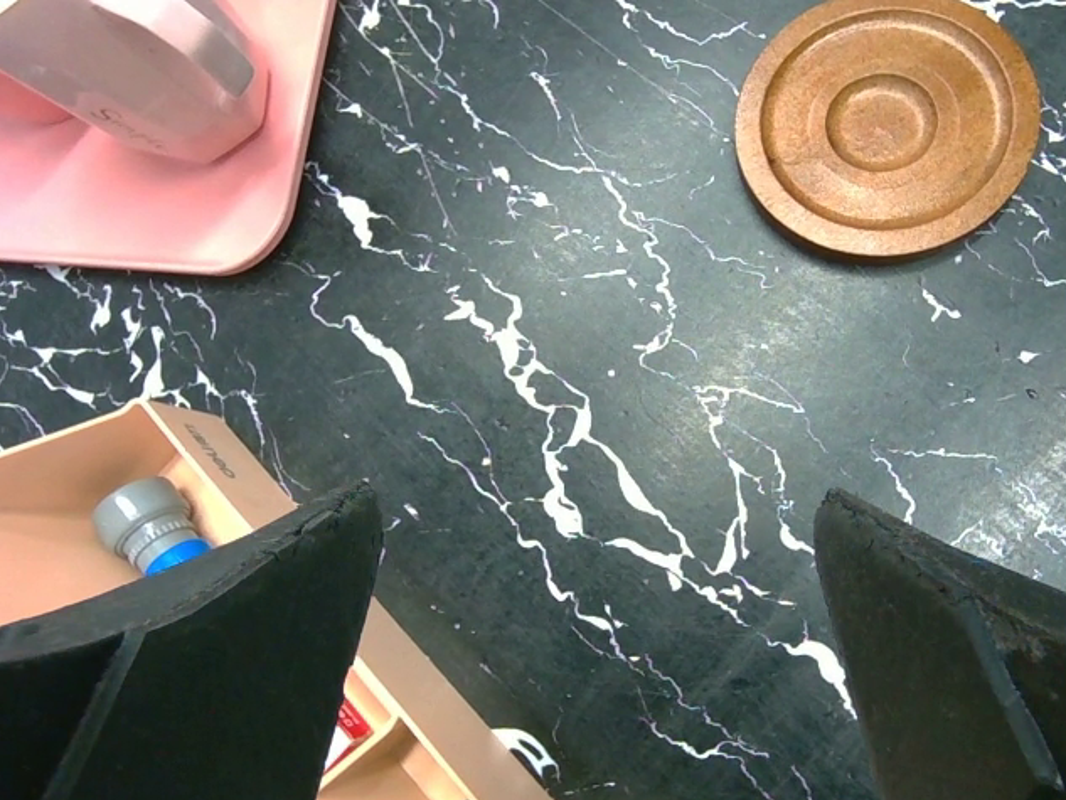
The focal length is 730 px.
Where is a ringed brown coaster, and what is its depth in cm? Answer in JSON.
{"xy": [890, 101], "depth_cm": 27.6}
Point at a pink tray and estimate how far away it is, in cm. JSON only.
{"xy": [27, 192], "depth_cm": 36.1}
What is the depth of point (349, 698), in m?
0.26
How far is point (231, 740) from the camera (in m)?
0.09
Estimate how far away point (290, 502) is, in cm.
30.5
